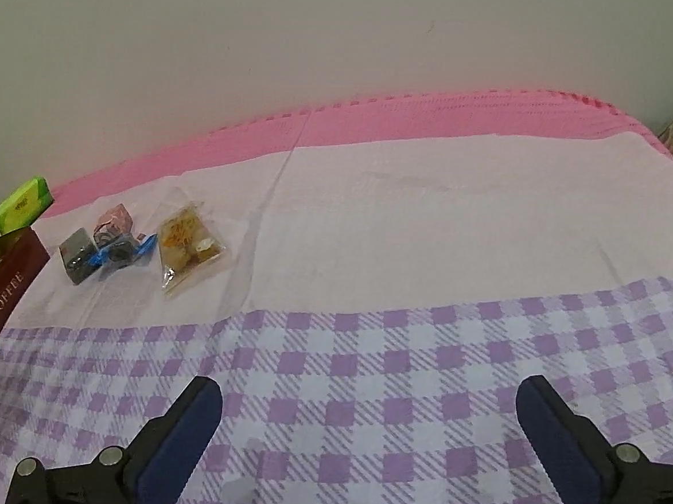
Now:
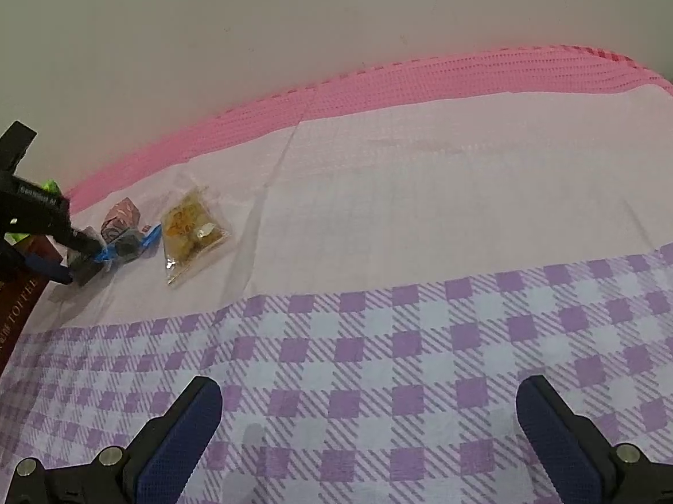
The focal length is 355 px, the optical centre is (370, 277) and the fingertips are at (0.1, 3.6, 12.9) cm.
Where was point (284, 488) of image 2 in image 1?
[283, 489]
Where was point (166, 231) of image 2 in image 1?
[163, 241]
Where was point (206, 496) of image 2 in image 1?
[205, 497]
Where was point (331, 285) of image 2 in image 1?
[326, 305]
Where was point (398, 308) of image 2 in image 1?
[389, 329]
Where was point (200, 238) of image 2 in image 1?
[199, 252]
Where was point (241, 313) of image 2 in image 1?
[240, 326]
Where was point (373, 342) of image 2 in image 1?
[366, 359]
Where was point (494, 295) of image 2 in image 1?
[476, 322]
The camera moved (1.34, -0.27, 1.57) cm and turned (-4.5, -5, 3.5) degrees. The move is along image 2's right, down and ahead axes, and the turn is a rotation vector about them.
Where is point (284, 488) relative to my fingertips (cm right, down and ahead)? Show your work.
Same point in image 1: (283, 489)
Lens distortion: large, but it has little effect on this depth
With the camera's turn undone = (283, 489) rotated by (4.5, 5, -3.5) degrees = (330, 454)
Disparity in x = 330 - 284 = 46 px
Pixels from centre = 330 - 370 = -40 px
Depth = (focal length * move right - pixels from centre * move ahead) / disparity = (355 * 1.34 - (-40) * 1.57) / 46 = (475.7 - (-62.8)) / 46 = 538.5 / 46 = 11.7 cm
Right of the camera ≈ -3.4 cm
Down from the camera ≈ 8.2 cm
From the fingertips = (right, down, depth) - fingertips = (-3.4, 8.2, 11.7) - (0.1, 3.6, 12.9) = (-3.5, 4.6, -1.2) cm
Between the fingers? no
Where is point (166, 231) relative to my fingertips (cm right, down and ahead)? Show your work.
Same point in image 1: (163, 241)
Lens distortion: large, but it has little effect on this depth
With the camera's turn undone = (163, 241) rotated by (4.5, 5, -3.5) degrees = (198, 226)
Disparity in x = 198 - 166 = 32 px
Pixels from centre = 198 - 370 = -172 px
Depth = (focal length * move right - pixels from centre * move ahead) / disparity = (355 * 1.34 - (-172) * 1.57) / 32 = (475.7 - (-270.04)) / 32 = 745.74 / 32 = 23.3 cm
Right of the camera ≈ -15.3 cm
Down from the camera ≈ -3.4 cm
From the fingertips = (right, down, depth) - fingertips = (-15.3, -3.4, 23.3) - (0.1, 3.6, 12.9) = (-15.4, -7.0, 10.4) cm
Between the fingers? no
